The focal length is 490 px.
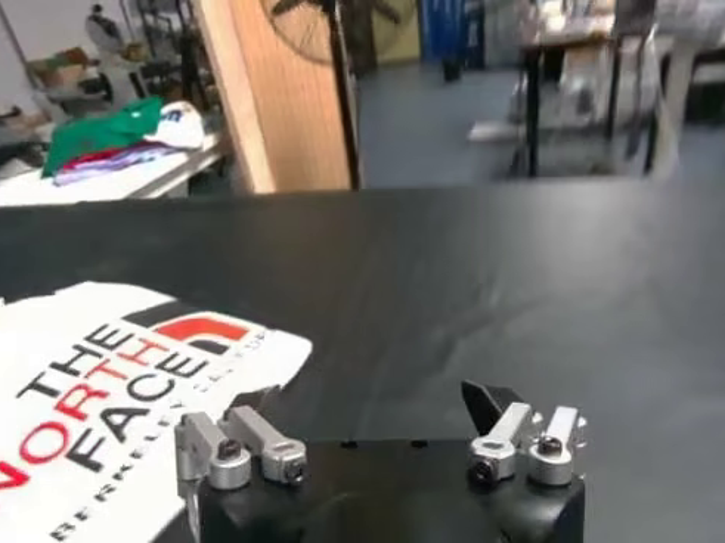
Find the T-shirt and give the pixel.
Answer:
(81,399)

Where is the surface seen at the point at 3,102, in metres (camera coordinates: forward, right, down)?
(3.442, -2.604, -1.227)

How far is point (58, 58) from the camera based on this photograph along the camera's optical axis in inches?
144.28

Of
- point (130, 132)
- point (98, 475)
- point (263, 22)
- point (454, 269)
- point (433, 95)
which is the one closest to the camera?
point (98, 475)

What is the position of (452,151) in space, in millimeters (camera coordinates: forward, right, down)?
(3371, 618, -827)

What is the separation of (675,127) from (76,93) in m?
2.83

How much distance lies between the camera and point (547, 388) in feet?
1.05

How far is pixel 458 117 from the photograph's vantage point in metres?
4.13

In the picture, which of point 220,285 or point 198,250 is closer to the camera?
point 220,285

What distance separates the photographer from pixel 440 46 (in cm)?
642.6

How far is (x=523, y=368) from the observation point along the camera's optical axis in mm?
340

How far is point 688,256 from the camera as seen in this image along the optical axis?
0.43 metres

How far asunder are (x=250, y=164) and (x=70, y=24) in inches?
151.11

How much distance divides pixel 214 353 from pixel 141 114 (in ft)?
2.97

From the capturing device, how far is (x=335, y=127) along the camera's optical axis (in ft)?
6.53

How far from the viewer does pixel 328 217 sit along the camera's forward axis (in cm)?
61.2

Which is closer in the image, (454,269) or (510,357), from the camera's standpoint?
(510,357)

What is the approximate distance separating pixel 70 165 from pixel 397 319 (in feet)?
3.04
